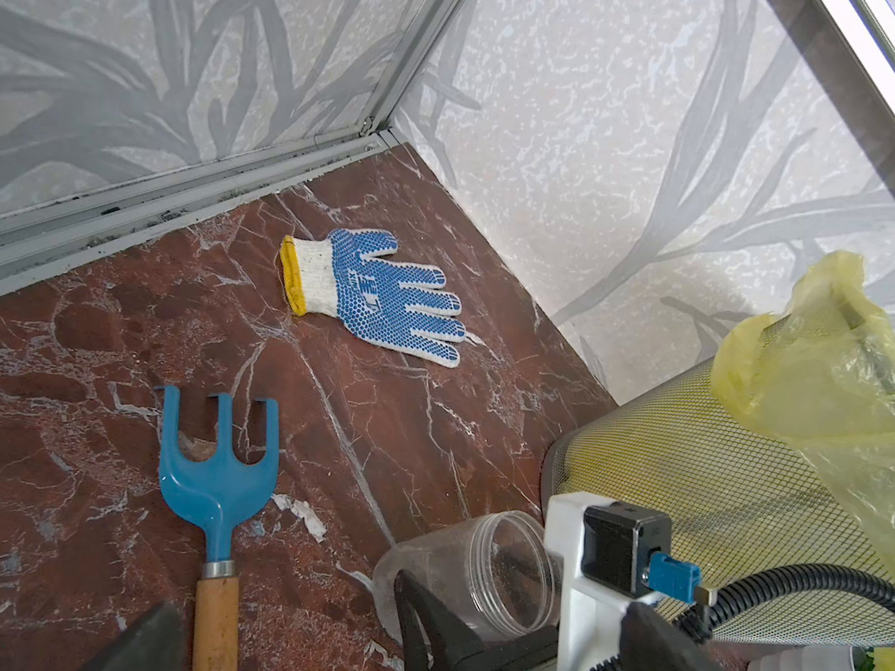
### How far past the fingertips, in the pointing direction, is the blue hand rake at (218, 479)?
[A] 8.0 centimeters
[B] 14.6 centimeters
[B] 14.6 centimeters

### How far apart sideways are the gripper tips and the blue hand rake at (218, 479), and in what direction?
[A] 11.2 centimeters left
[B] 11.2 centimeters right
[A] 11.2 centimeters left

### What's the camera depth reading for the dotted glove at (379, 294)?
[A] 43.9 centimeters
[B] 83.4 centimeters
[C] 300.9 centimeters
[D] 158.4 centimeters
[A] 43.9 centimeters

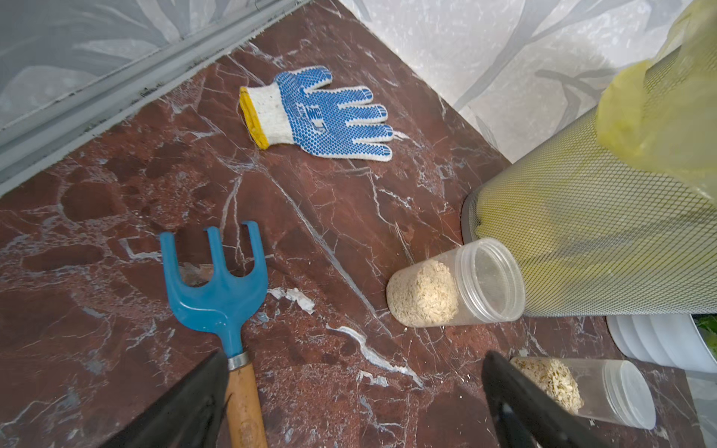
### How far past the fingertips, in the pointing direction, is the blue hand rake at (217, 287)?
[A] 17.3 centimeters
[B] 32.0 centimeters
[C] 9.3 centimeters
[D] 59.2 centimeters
[C] 9.3 centimeters

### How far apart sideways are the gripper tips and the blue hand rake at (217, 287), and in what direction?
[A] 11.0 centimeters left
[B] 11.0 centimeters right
[A] 11.0 centimeters left

